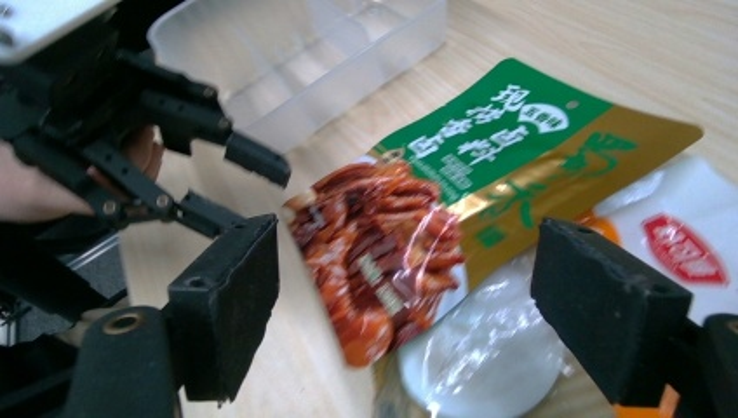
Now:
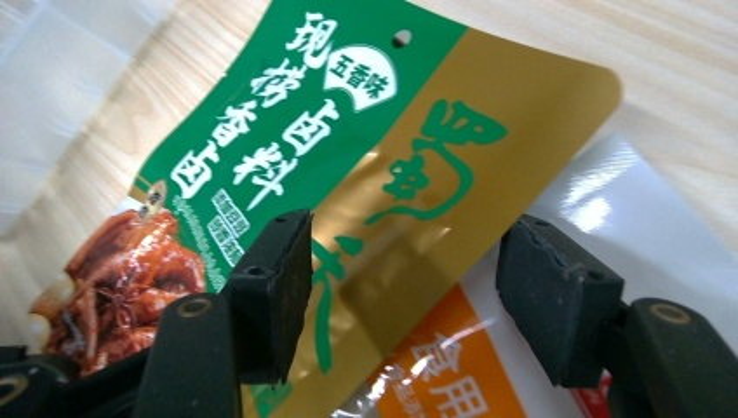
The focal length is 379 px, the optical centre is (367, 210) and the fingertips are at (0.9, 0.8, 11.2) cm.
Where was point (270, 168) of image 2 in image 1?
[483, 149]
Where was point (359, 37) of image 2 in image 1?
[544, 100]
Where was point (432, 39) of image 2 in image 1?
[592, 106]
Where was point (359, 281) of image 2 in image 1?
[544, 199]
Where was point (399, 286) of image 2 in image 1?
[570, 202]
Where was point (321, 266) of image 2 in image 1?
[519, 193]
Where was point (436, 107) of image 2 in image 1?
[593, 134]
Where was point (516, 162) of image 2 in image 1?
[642, 157]
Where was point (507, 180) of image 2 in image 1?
[636, 163]
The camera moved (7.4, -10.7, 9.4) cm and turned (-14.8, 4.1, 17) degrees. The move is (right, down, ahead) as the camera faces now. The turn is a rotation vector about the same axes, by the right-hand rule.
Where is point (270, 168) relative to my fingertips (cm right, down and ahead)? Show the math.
In image 1: (483, 149)
Lens distortion: small
With the camera's turn undone = (483, 149) rotated by (14.8, -4.1, -17) degrees = (424, 14)
Parallax in x = 424 − 270 = 154 px
Pixels from centre = 424 − 367 = 57 px
Depth = (focal length × move right − pixels from centre × move ahead) / parallax = (379 × 7.4 − 57 × 9.4) / 154 = (2804.6 − 535.8) / 154 = 2268.8 / 154 = 14.7 cm
Right of the camera = (x − centre x) × depth / focal length = (270 − 367) × 14.7 / 379 = -3.8 cm
Down from the camera = (y − centre y) × depth / focal length = (168 − 210) × 14.7 / 379 = -1.6 cm
Offset = (right, down, depth) − fingertips = (-3.8, -1.6, 14.7) − (0.9, 0.8, 11.2) = (-4.7, -2.4, 3.5) cm
Between the fingers? no
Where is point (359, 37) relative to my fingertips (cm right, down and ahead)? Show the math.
In image 1: (544, 100)
Lens distortion: small
With the camera's turn undone = (544, 100) rotated by (14.8, -4.1, -17) degrees = (475, -62)
Parallax in x = 475 − 359 = 116 px
Pixels from centre = 475 − 367 = 108 px
Depth = (focal length × move right − pixels from centre × move ahead) / parallax = (379 × 7.4 − 108 × 9.4) / 116 = (2804.6 − 1015.2) / 116 = 1789.4 / 116 = 15.4 cm
Right of the camera = (x − centre x) × depth / focal length = (359 − 367) × 15.4 / 379 = -0.3 cm
Down from the camera = (y − centre y) × depth / focal length = (37 − 210) × 15.4 / 379 = -7.0 cm
Offset = (right, down, depth) − fingertips = (-0.3, -7.0, 15.4) − (0.9, 0.8, 11.2) = (-1.2, -7.8, 4.2) cm
Between the fingers? no
